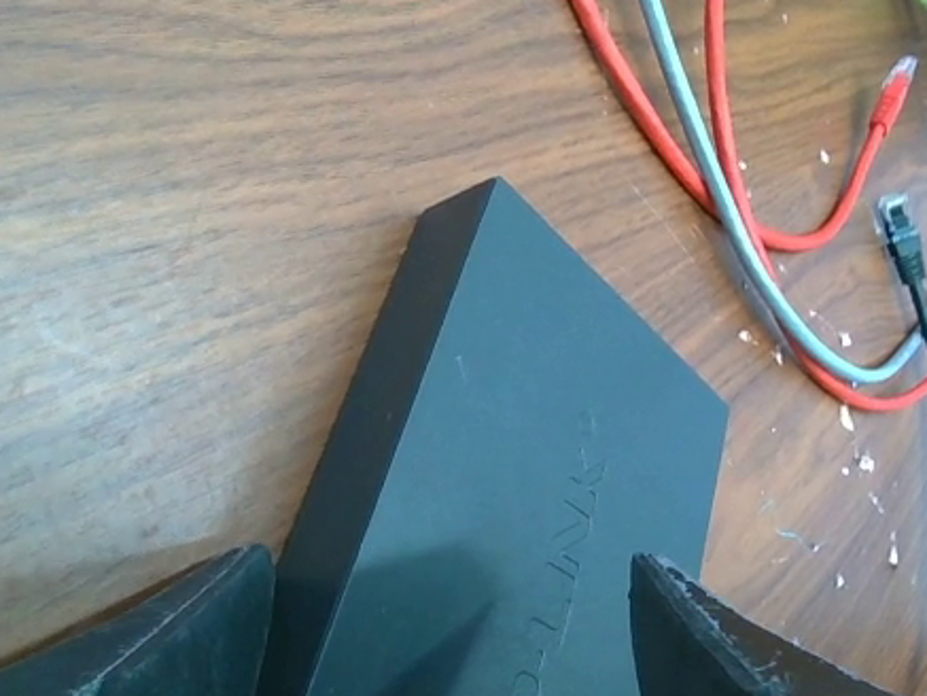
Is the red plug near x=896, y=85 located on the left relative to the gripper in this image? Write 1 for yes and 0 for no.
0

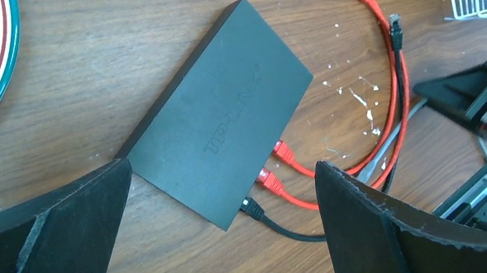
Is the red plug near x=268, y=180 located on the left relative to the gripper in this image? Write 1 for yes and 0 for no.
0

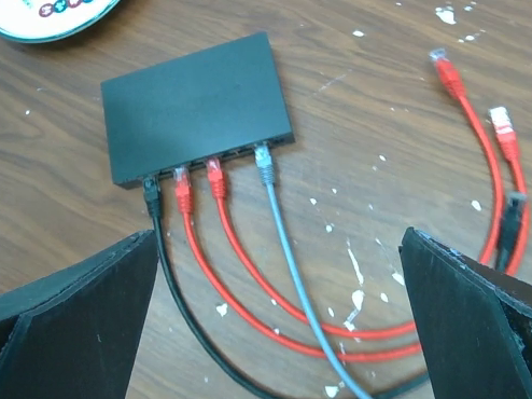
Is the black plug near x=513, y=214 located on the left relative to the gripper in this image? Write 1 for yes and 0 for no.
0

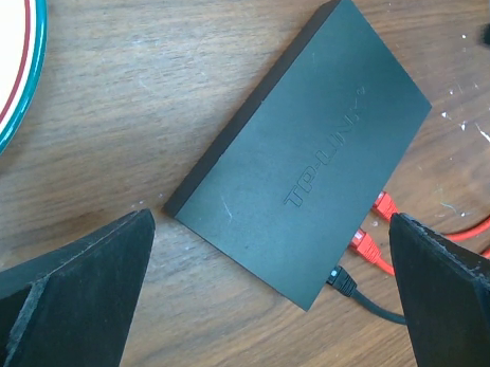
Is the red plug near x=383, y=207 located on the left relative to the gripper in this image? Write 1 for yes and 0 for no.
0

